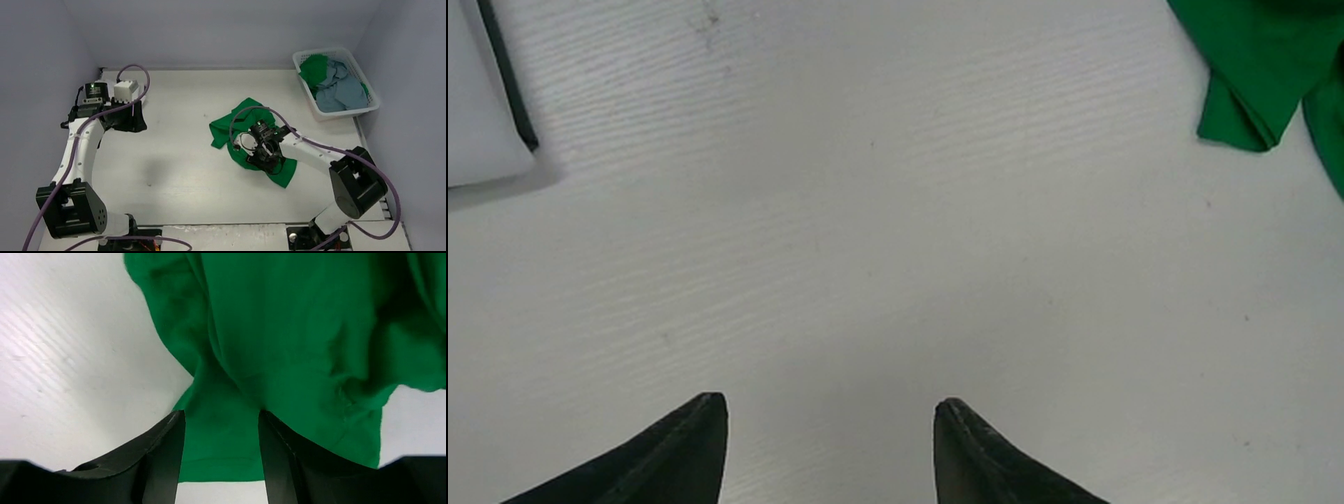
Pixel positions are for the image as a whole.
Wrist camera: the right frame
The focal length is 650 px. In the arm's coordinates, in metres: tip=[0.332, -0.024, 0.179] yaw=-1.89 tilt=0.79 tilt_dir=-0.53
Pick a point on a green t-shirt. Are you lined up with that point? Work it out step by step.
Green t-shirt: at (1275, 26)
Spot straight below the gripper: (765, 335)
Offset right in the picture ≈ 0.251 m
Offset up in the picture ≈ 0.154 m
Picture right, in the arm's axes = (cos(yaw), sin(yaw)) = (cos(-1.89), sin(-1.89)) = (-0.314, -0.949)
Picture up, in the arm's axes = (-sin(yaw), cos(yaw)) = (0.949, -0.314)
Move = offset right · picture right + offset up · picture up = 0.251 · (-0.314, -0.949) + 0.154 · (0.949, -0.314) = (0.067, -0.287) m
New position = tip + move = (0.332, -0.024) + (0.067, -0.287) = (0.399, -0.311) m
Distance to move = √(0.067² + (-0.287)²) = 0.295 m
Lined up (within 0.02 m)? 0.295 ≥ 0.02, so no
